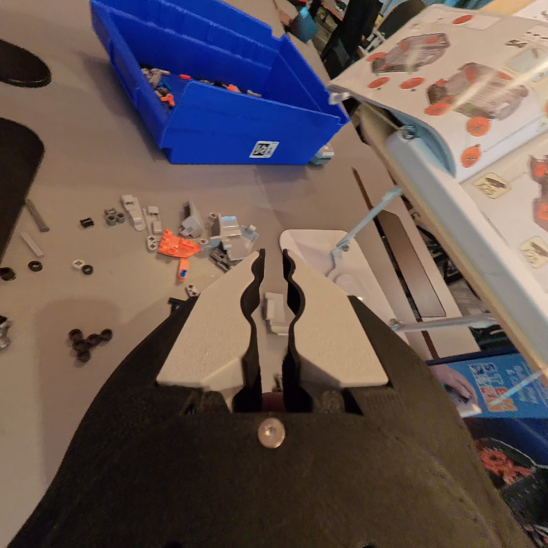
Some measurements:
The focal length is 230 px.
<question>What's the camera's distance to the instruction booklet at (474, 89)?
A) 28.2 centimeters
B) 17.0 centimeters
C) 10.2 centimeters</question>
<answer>B) 17.0 centimeters</answer>
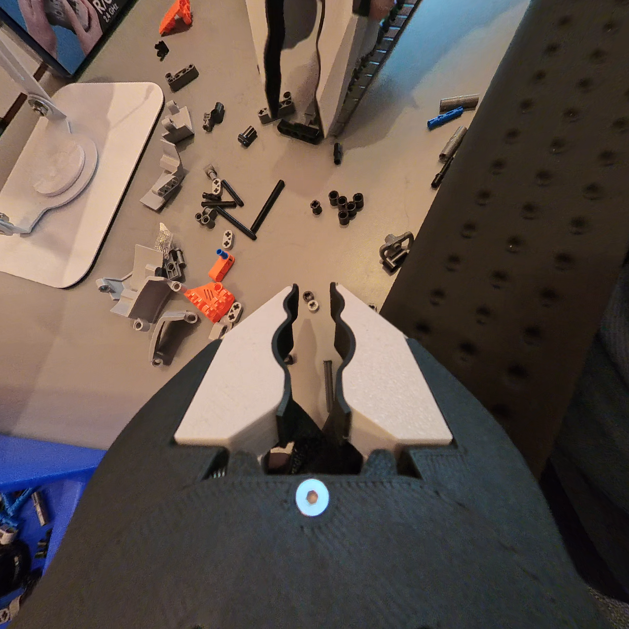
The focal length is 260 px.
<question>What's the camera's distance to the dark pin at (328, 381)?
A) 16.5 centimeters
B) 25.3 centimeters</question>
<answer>A) 16.5 centimeters</answer>
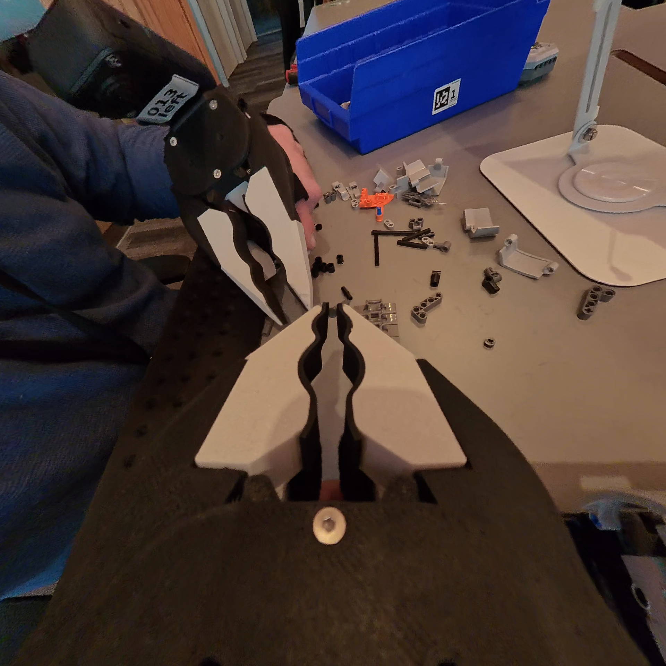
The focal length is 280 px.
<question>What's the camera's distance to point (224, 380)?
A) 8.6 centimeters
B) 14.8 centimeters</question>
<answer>A) 8.6 centimeters</answer>
